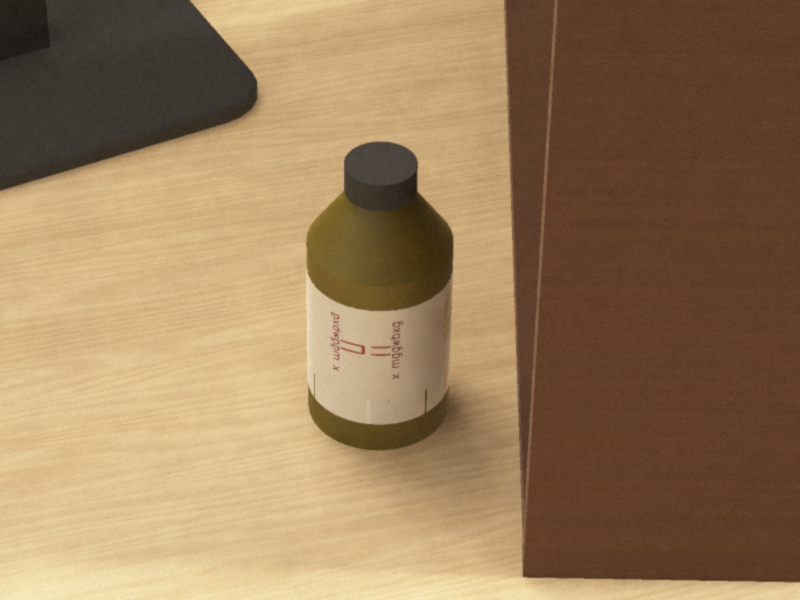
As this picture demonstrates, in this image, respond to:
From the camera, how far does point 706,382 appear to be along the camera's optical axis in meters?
1.001

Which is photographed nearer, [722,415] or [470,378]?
[722,415]

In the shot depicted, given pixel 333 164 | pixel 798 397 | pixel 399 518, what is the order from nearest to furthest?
pixel 798 397 → pixel 399 518 → pixel 333 164

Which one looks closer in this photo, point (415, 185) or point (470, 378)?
point (415, 185)

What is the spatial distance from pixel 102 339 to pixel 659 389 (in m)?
0.292

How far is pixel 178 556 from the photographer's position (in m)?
1.075

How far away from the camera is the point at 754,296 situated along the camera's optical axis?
97.4cm

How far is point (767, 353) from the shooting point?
99.1cm

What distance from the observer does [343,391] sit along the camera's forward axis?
1110 millimetres

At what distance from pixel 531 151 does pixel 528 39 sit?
0.316 feet

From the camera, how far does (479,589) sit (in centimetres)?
106.3

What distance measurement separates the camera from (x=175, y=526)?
42.86 inches

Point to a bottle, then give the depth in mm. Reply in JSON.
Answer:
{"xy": [379, 305], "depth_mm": 1075}

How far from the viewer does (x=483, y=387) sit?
3.800 feet

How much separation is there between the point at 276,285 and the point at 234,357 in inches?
2.11

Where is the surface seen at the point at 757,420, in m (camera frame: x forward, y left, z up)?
(1.013, -0.137, -0.046)

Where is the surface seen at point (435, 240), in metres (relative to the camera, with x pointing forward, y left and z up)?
(1.079, -0.015, 0.024)

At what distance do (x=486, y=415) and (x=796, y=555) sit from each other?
15.7 cm
